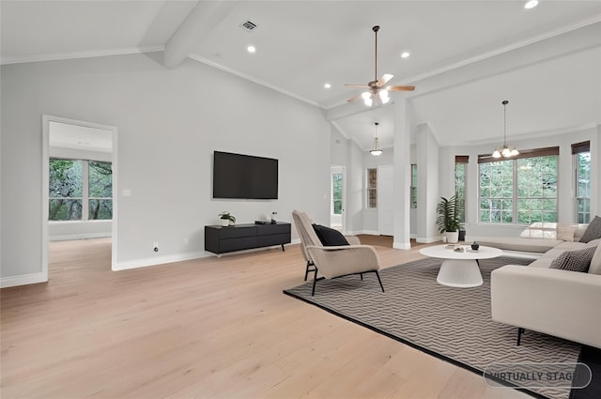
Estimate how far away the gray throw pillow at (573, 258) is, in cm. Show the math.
Edges: (549, 267), (596, 247)
Real size ≈ 37.1 cm
Size in the image = sqrt((596 - 549)^2 + (267 - 247)^2) = 51 px
Focal length ≈ 290 px
Depth = focal length * real size / size in the image = 290 * 37.1 / 51 = 211.0 cm
